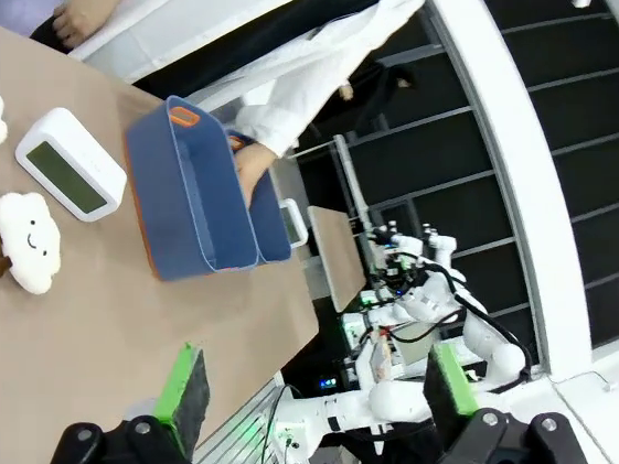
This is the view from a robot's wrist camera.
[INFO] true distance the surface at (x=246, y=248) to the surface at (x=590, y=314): 4.30 metres.
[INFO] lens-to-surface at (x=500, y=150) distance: 3.76 metres.
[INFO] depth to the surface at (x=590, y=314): 3.50 metres.
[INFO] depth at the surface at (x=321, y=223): 2.15 metres.
